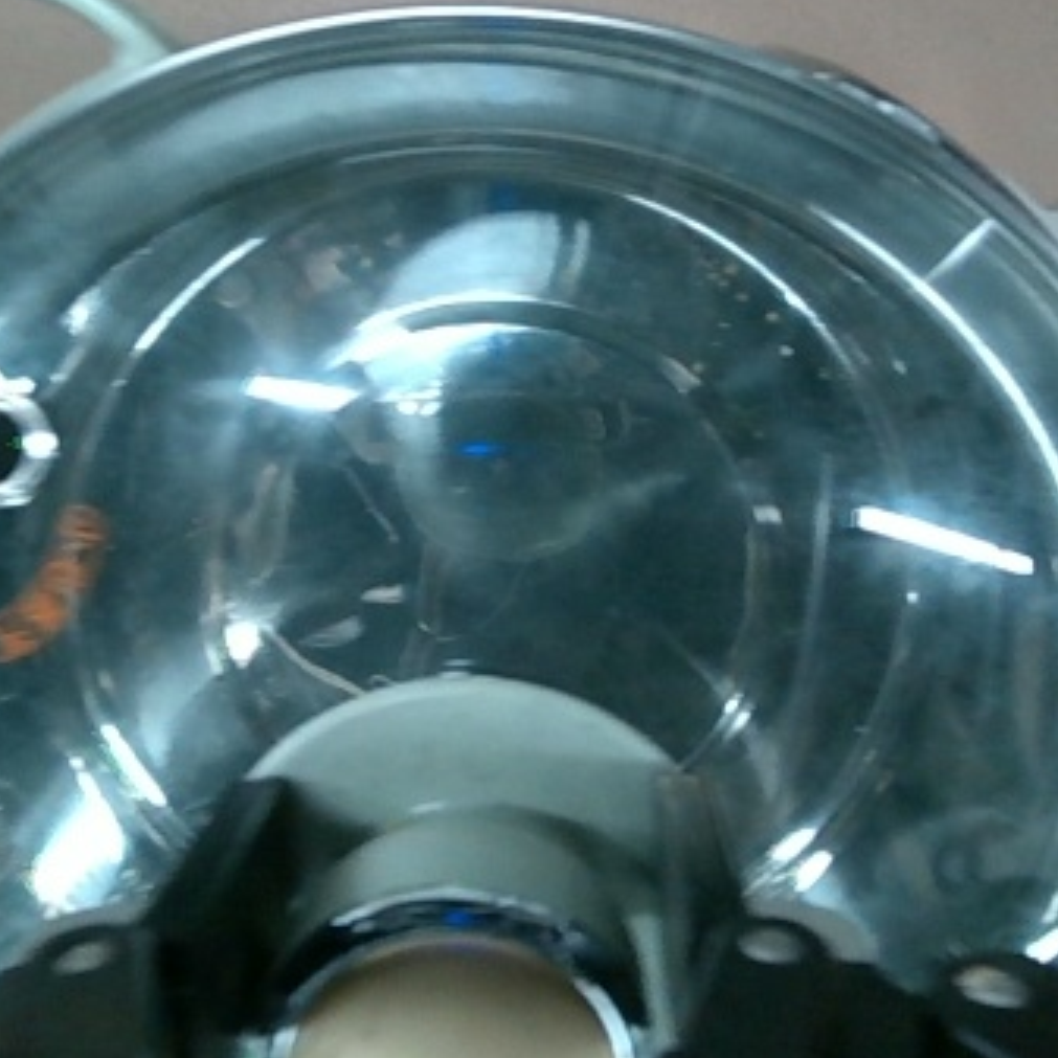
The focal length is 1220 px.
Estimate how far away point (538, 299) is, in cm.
18.6
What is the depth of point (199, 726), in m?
0.20
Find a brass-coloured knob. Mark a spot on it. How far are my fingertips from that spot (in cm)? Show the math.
Where the fingertips would meet: at (470, 841), depth ~ 16.4 cm
Brass-coloured knob: at (450, 1043), depth ~ 12.5 cm
Ahead = object depth - fingertip depth = 12.5 - 16.4 = -3.9 cm
Right of the fingertips ~ 0.0 cm
Down from the fingertips ~ 0.6 cm
Straight-line distance = sqrt(ahead**2 + right**2 + down**2) = sqrt((-3.9)**2 + 0.0**2 + 0.6**2) = 3.9 cm
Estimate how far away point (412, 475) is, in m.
0.19
